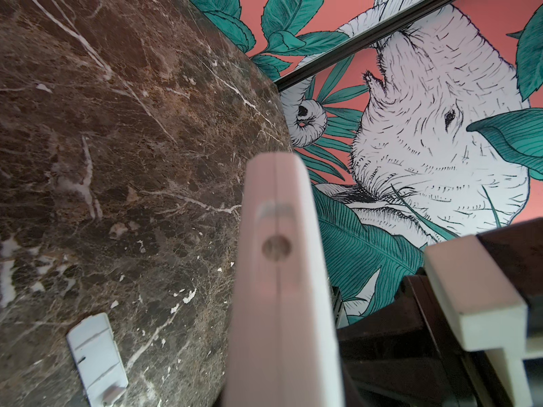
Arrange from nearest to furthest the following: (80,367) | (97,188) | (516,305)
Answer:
(516,305) < (80,367) < (97,188)

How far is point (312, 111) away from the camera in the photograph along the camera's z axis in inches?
32.12

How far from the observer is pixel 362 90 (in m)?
0.737

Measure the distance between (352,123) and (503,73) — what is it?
41.3 cm

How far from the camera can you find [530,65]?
1.806 feet

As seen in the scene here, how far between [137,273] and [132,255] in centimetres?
1.6

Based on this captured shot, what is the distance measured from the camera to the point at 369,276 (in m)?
0.770

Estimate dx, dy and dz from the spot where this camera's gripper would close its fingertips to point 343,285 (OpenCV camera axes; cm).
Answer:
(25.5, 22.4, 71.7)

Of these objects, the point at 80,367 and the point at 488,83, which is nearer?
the point at 80,367

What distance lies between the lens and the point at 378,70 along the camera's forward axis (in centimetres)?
71.4

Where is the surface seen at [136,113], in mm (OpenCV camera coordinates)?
(-152, -95, 267)

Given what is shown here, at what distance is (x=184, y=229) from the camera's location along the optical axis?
0.942 ft

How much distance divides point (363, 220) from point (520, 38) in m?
0.620

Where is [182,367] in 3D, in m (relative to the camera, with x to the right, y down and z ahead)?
(-0.089, 0.154, 0.241)

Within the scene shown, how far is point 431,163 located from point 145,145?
0.752 m

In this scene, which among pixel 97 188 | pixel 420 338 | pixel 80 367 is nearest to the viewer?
pixel 420 338

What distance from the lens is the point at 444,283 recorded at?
3.32 inches

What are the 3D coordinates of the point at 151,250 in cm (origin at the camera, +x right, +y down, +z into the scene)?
(-12.1, 4.4, 24.3)

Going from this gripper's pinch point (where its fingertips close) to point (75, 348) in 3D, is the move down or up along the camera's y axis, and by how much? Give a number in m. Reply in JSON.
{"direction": "down", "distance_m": 0.048}

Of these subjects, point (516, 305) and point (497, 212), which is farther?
point (497, 212)

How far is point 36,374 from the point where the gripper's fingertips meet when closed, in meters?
0.172

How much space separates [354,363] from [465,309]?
0.141 feet

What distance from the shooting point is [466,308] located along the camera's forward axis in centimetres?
7.5

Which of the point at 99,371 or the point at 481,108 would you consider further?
the point at 481,108

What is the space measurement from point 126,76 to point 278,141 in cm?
43.6

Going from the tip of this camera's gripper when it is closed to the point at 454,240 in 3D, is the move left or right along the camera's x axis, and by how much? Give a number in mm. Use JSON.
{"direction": "right", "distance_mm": 71}

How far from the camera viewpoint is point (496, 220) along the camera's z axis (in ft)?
1.995
